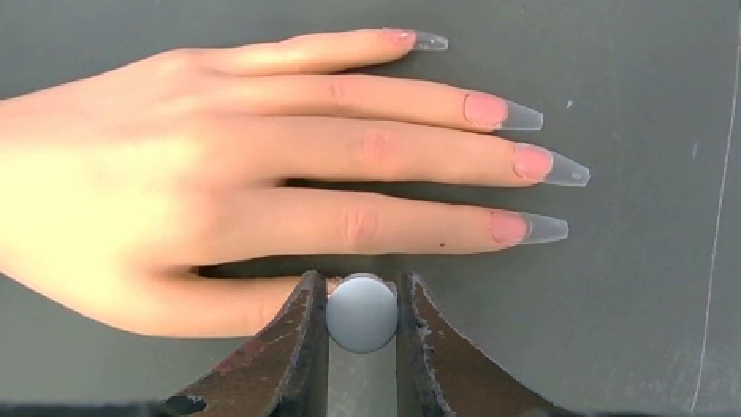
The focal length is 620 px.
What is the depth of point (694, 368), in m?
0.17
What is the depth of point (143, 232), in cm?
16.7
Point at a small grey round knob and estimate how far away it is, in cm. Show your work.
Location: (363, 303)
Endpoints: (361, 275), (361, 352)
Apparent span = 352 − 275 = 77 px
Physical span ≈ 1.6 cm
Depth = focal length × physical span ÷ apparent span = 620 × 1.6 ÷ 77 = 12.9 cm
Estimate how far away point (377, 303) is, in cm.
12.7
